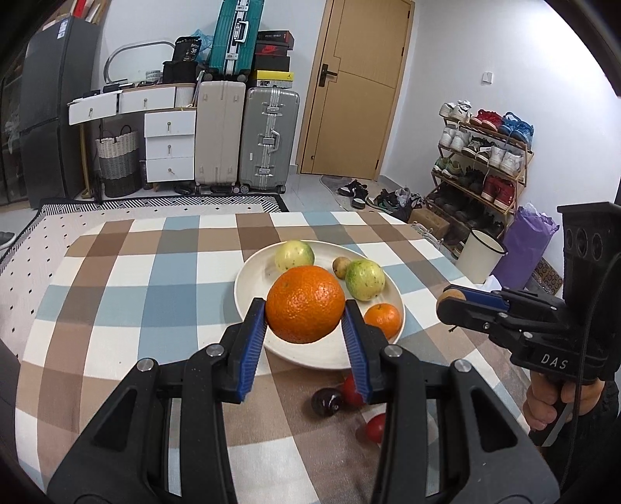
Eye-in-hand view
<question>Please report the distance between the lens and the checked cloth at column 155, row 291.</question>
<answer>Approximately 243 millimetres</answer>
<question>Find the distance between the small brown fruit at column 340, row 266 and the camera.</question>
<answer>Approximately 307 millimetres</answer>
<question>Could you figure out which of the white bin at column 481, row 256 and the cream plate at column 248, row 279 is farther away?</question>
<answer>The white bin</answer>
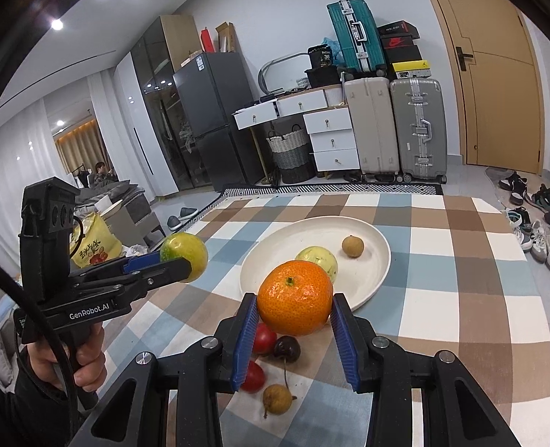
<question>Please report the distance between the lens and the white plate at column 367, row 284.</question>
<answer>Approximately 240 millimetres</answer>
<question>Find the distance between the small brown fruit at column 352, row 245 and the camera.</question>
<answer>Approximately 277 millimetres</answer>
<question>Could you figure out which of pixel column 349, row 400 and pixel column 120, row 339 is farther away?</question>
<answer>Pixel column 120, row 339</answer>
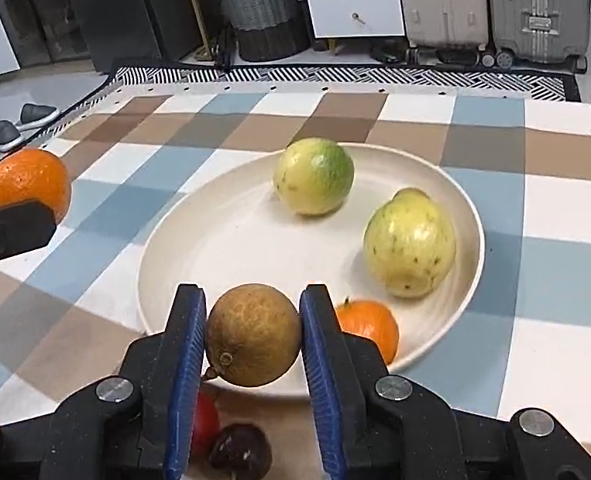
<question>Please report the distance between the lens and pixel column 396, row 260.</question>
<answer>Approximately 221 millimetres</answer>
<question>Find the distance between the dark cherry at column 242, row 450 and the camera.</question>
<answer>Approximately 181 millimetres</answer>
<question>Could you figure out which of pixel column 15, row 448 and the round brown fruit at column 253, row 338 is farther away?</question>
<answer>The round brown fruit at column 253, row 338</answer>
